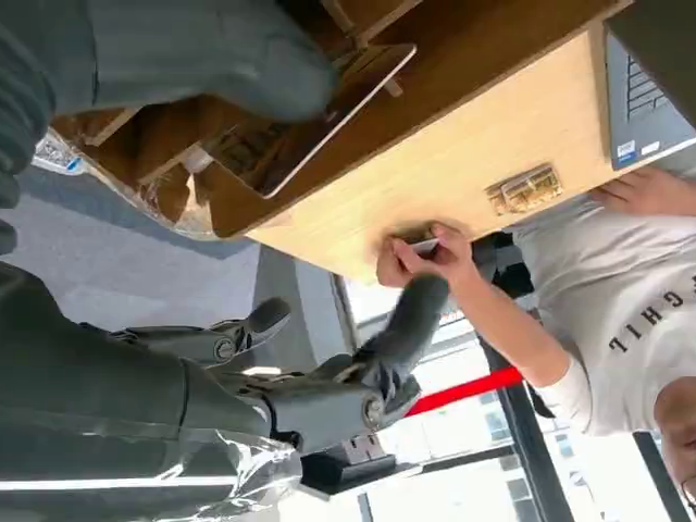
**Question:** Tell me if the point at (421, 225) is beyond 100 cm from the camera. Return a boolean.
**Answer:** false

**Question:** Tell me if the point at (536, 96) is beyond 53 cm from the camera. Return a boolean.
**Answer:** false

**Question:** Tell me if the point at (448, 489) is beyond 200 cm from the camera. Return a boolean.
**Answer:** true

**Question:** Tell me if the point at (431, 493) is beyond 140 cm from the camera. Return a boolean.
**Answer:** true

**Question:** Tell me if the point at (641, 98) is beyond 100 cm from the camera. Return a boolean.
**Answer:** false

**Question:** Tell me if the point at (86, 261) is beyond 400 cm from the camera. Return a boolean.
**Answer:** false

